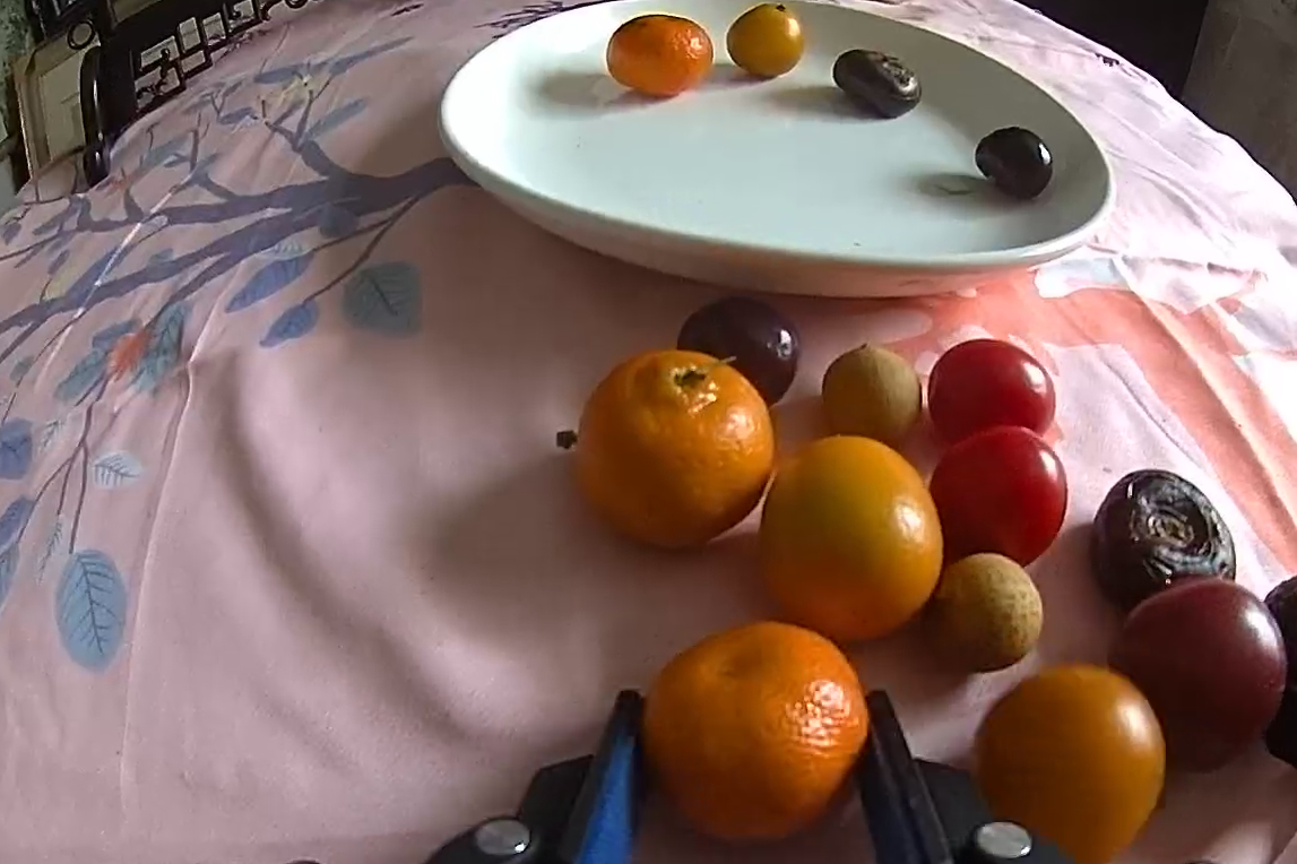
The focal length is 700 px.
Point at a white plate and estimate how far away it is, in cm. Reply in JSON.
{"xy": [740, 183], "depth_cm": 22.0}
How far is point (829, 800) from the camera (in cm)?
10.1
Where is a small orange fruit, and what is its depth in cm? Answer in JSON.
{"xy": [752, 719], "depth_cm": 10.0}
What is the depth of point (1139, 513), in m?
0.14
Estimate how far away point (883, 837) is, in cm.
9.1
